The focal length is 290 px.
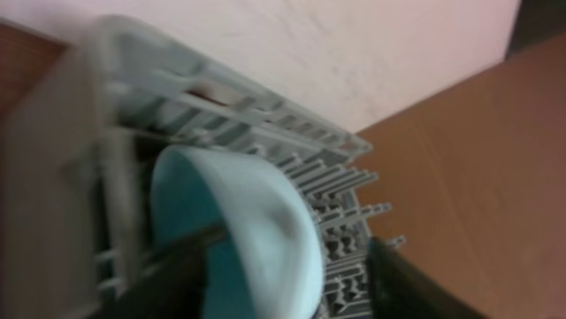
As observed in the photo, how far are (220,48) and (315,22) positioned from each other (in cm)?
10.0

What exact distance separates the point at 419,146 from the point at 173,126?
487 millimetres

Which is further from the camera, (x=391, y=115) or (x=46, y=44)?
(x=391, y=115)

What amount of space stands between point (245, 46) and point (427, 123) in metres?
0.417

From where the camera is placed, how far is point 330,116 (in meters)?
0.509

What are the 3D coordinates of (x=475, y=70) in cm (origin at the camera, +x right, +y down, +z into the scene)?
(35.2, -15.8, 51.3)

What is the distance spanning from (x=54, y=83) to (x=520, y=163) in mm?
610

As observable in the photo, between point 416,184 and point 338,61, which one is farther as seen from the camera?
point 416,184

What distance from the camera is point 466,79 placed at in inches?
20.83

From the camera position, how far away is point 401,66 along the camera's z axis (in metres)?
0.433

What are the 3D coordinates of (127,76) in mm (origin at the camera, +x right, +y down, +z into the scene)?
(-88, -47, 165)

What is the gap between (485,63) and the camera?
0.497 m

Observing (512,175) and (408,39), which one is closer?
(408,39)

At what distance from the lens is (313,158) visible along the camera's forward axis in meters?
0.414

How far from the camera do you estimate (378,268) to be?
3.24 inches

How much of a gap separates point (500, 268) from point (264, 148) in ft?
1.495

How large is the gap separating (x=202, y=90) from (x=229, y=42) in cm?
9.0

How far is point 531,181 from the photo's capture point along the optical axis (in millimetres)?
462

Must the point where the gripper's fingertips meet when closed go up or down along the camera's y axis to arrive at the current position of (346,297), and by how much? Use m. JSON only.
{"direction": "down", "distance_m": 0.151}

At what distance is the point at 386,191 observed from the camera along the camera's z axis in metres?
0.577

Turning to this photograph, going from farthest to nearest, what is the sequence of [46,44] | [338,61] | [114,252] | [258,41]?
1. [338,61]
2. [258,41]
3. [46,44]
4. [114,252]

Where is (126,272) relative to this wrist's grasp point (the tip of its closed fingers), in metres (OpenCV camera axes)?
(-0.054, 0.005, 0.006)

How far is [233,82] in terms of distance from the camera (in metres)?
0.220

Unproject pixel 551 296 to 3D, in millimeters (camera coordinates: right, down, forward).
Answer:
(417, 212, 440)

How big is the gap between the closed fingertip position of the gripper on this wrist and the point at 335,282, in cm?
32.4

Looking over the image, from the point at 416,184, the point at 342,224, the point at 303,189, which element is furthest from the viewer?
the point at 416,184

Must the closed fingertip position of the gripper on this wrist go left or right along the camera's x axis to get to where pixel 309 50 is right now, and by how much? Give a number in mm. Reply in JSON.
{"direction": "right", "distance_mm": 35}
